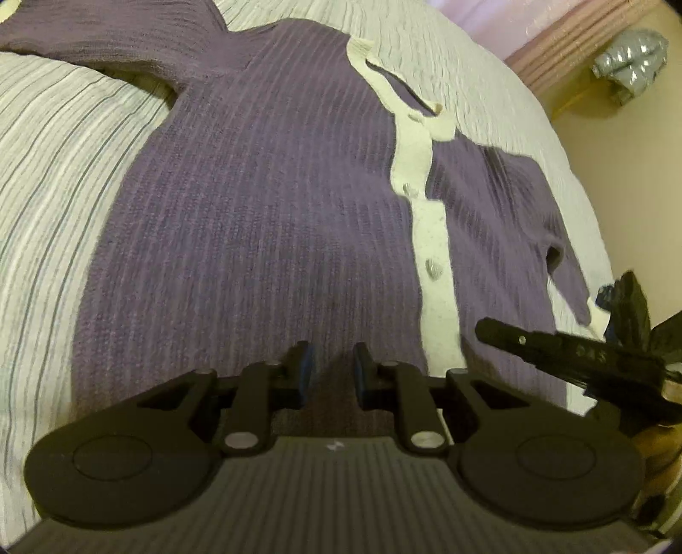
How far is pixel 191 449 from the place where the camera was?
0.181ft

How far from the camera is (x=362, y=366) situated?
0.377ft

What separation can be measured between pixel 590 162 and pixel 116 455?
235.7 centimetres

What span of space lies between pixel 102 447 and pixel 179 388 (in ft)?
0.115

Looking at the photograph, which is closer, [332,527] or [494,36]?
[332,527]

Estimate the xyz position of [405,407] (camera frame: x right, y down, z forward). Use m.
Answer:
(0.018, 0.033, 0.076)

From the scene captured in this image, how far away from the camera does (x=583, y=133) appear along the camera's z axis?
1.511 metres

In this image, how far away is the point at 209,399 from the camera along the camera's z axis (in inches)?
3.20

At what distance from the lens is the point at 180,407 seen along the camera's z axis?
0.070 meters

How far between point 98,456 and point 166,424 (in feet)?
0.064

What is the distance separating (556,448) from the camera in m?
0.050

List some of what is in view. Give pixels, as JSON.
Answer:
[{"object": "purple ribbed cardigan", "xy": [256, 213]}, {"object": "cream button band", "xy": [425, 213]}, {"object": "striped bedcover", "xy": [52, 191]}]

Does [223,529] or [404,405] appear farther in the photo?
[404,405]

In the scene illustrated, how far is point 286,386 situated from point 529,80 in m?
2.162

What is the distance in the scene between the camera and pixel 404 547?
0.116ft

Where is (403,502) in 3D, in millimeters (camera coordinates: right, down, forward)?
(12, 40, 45)

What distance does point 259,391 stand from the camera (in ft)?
0.277

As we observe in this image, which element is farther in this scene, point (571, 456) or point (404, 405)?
point (404, 405)
